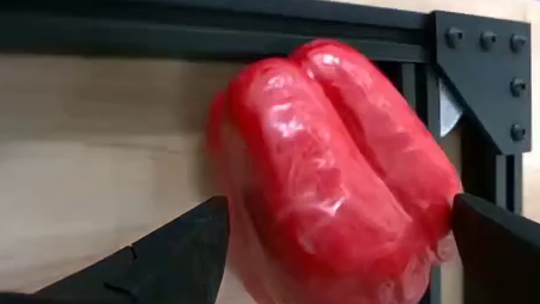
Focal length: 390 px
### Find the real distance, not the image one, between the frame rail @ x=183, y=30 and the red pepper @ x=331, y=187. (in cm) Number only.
7.2

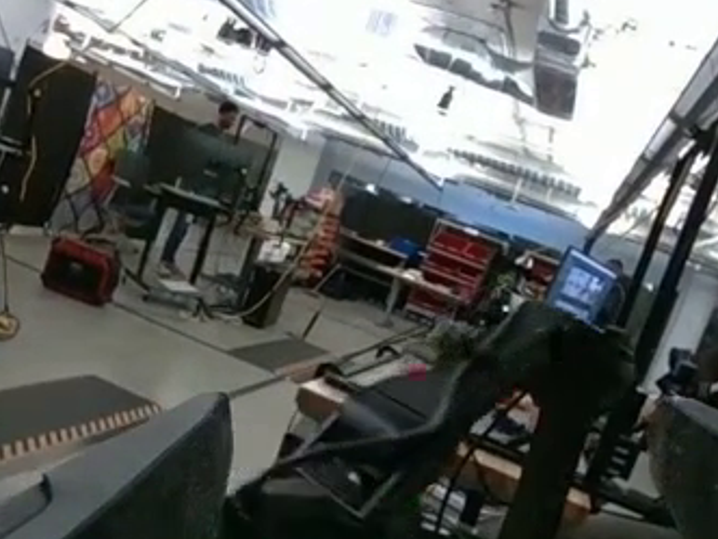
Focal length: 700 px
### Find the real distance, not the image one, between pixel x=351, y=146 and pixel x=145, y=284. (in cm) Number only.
196.0

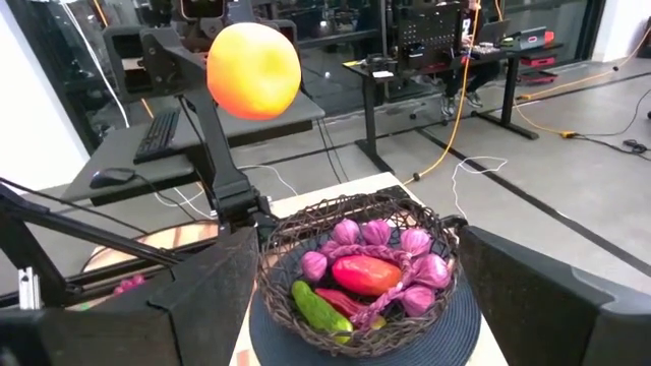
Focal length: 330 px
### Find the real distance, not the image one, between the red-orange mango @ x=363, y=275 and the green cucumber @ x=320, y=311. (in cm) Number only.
8.9

